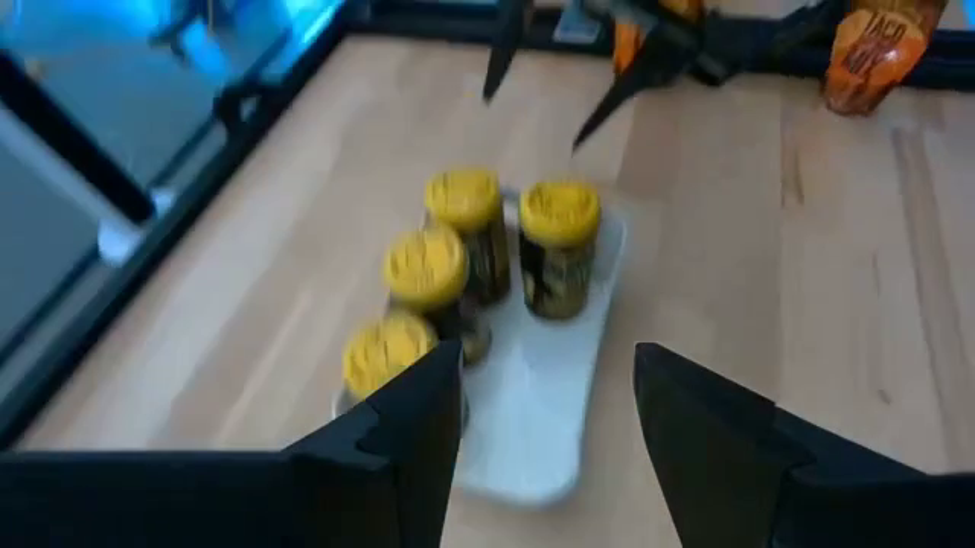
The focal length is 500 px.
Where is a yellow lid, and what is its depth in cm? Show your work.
Location: (390, 343)
Edge pixels: (342, 379), (423, 320)
Apparent size = sqrt((423 - 342)^2 + (379 - 320)^2) = 100 px
True size ≈ 5.0 cm
Distance from the camera = focal length * true size / apparent size = 500 * 5.0 / 100 = 25.0 cm
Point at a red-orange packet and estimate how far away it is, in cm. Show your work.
Location: (885, 31)
Edge pixels: (837, 31), (913, 66)
Apparent size = sqrt((913 - 837)^2 + (66 - 31)^2) = 84 px
True size ≈ 6.9 cm
Distance from the camera = focal length * true size / apparent size = 500 * 6.9 / 84 = 41.1 cm
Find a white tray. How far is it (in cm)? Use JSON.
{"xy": [529, 385], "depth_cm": 34.9}
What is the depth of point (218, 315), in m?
0.41
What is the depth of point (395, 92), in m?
0.56
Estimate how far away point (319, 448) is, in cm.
6.1
